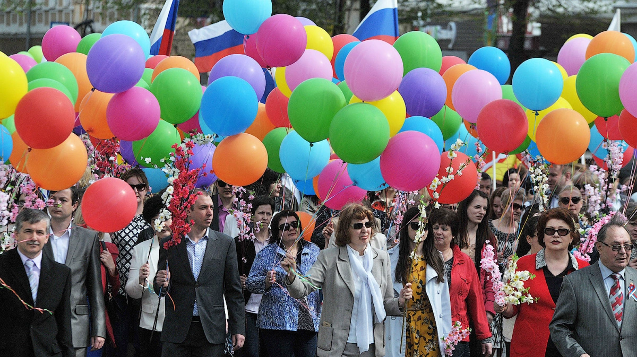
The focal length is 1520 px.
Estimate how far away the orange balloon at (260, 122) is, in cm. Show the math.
Edges: (264, 104), (249, 134)
True size ≈ 33.8 cm
Size in the image = √((264 − 249)² + (134 − 104)²) = 34 px
Depth = focal length × true size / size in the image = 1520 × 33.8 / 34 = 1511.1 cm
